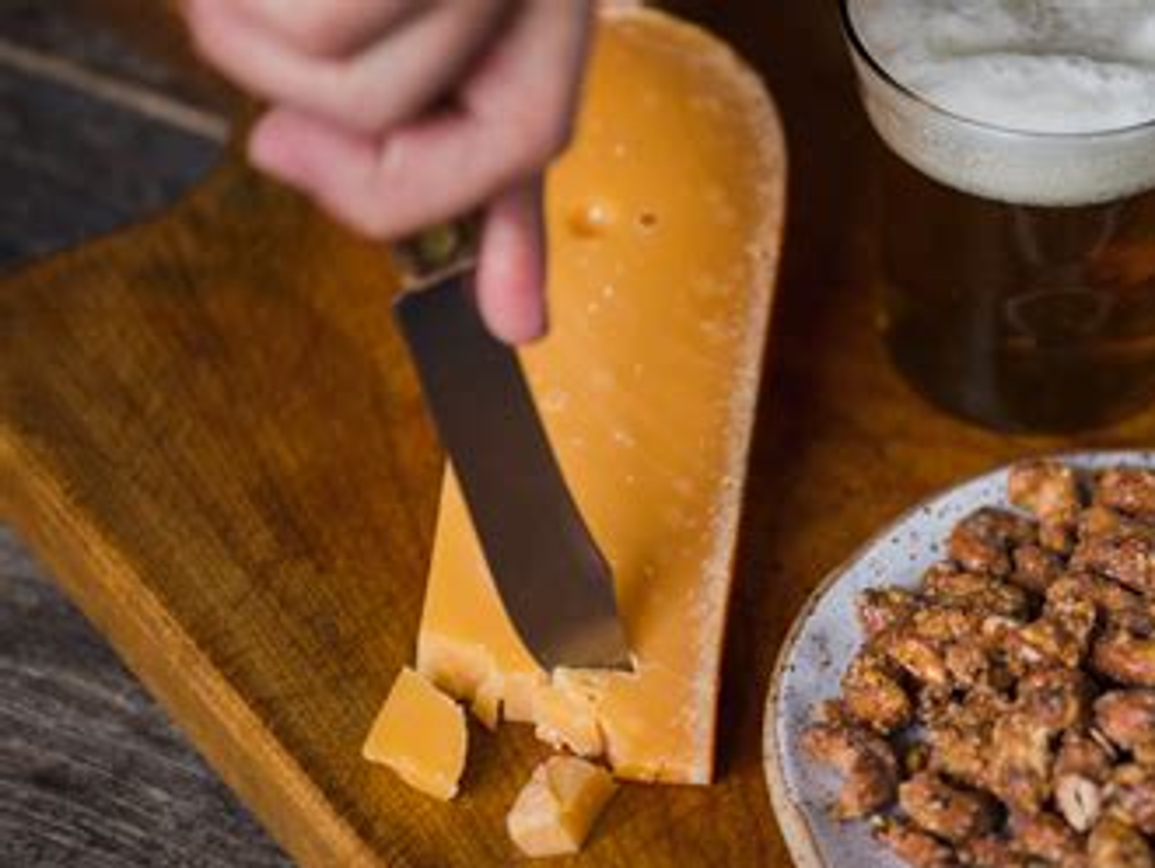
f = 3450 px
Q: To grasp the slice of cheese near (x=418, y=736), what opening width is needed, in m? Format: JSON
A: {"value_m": 0.027}
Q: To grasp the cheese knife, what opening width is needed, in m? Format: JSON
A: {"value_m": 0.024}
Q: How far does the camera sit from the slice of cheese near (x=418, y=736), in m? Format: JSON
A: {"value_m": 0.870}
